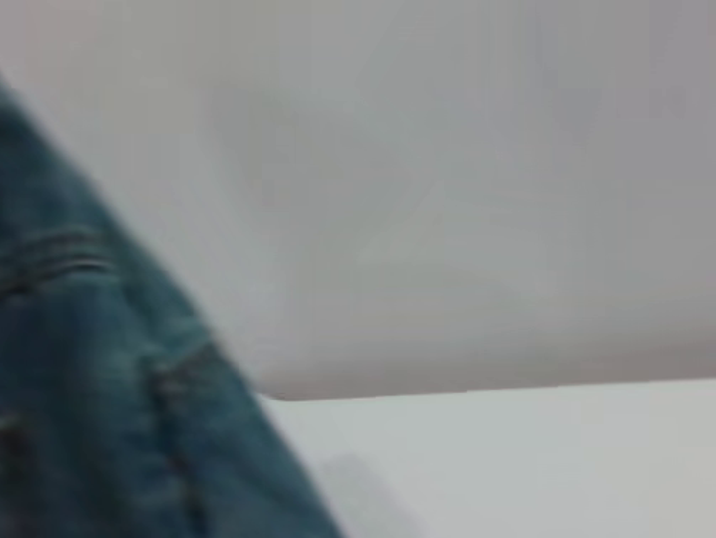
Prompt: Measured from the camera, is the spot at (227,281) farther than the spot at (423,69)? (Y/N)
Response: Y

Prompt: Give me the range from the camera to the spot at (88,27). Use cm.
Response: 39.1cm

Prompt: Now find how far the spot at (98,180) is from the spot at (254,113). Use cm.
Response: 9.7cm

